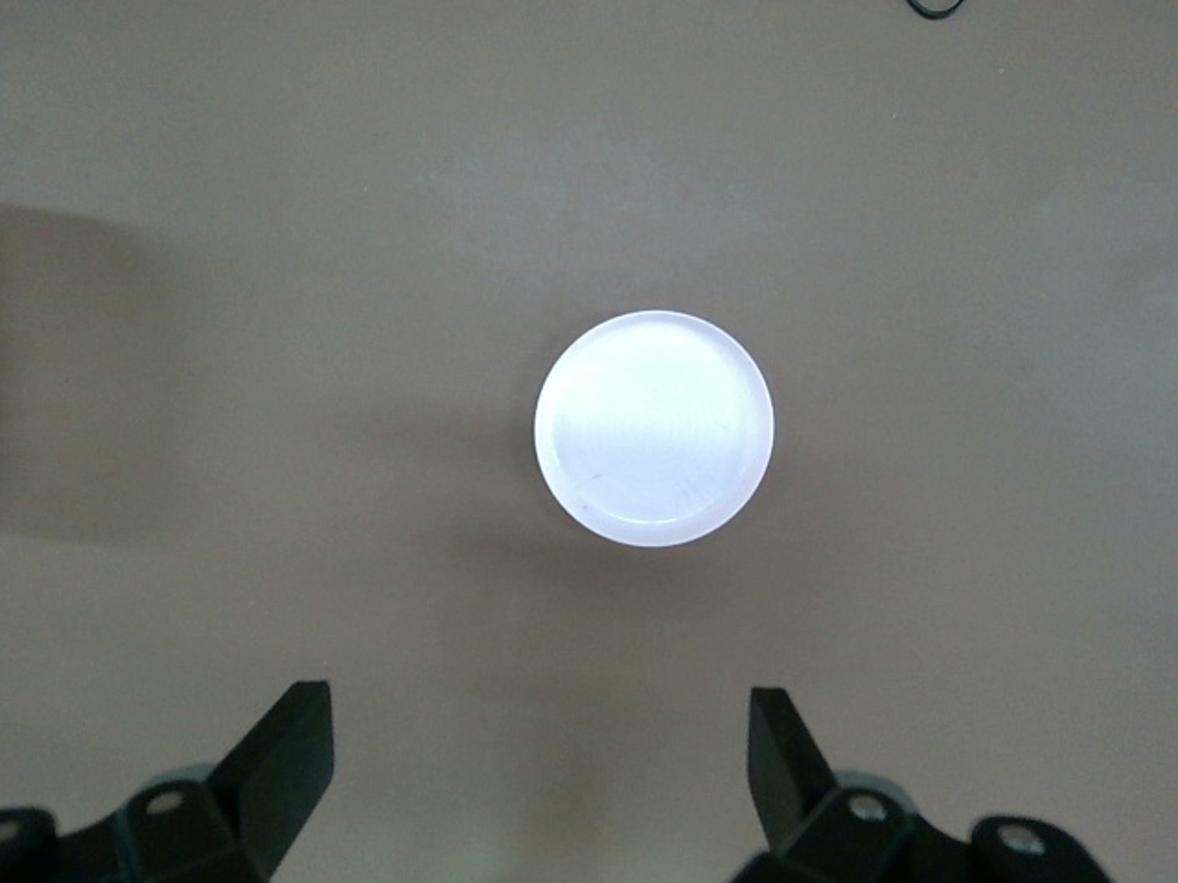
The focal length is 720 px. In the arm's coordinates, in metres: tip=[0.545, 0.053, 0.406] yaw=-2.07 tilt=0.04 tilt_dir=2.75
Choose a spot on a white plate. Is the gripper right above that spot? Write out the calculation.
White plate: pixel (652, 409)
Where the gripper would land: (572, 439)
Error right in the image ≈ 0.064 m
Error up in the image ≈ 0.023 m
Image right, in the arm's axes = (cos(yaw), sin(yaw)) = (cos(-2.07), sin(-2.07)) = (-0.479, -0.878)
Image up, in the arm's axes = (-sin(yaw), cos(yaw)) = (0.878, -0.479)
Move = error right * image right + error up * image up = 0.064 * (-0.479, -0.878) + 0.023 * (0.878, -0.479) = (-0.010, -0.067) m
Target = tip + move = (0.545, 0.053) + (-0.010, -0.067) = (0.535, -0.014) m
Distance to move = sqrt((-0.010)^2 + (-0.067)^2) = 0.068 m
Lined up (within 0.02 m)? 0.068 >= 0.02, so no
